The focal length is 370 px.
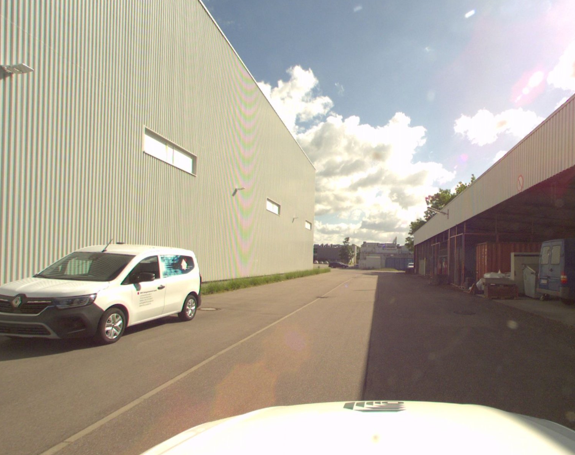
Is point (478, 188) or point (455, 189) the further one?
point (455, 189)

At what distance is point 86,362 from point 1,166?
733 centimetres

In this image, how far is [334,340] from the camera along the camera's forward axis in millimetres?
7198

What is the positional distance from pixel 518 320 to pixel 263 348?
259 inches

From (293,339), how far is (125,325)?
309cm

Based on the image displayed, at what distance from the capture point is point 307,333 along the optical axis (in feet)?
26.6

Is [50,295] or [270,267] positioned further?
[270,267]

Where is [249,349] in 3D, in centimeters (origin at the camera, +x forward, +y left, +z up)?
(675, 63, -215)

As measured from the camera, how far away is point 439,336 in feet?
22.4

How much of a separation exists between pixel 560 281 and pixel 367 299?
7135 mm

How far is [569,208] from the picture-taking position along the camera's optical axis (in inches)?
737

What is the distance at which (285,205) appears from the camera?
125 ft

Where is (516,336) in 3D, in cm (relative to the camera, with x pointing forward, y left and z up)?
(647, -455, -213)

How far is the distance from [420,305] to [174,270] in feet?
25.8

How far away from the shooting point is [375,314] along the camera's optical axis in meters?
10.3

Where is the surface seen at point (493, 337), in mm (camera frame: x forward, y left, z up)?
(6607, -4131, -2158)

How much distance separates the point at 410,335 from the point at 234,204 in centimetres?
1965

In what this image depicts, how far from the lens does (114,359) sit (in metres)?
6.22

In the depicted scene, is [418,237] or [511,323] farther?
[418,237]

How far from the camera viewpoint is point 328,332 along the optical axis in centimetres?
797

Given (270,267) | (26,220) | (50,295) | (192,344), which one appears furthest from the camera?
(270,267)

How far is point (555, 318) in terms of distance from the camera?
8.23m

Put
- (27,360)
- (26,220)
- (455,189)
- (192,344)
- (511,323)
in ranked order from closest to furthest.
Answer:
(27,360), (192,344), (511,323), (26,220), (455,189)
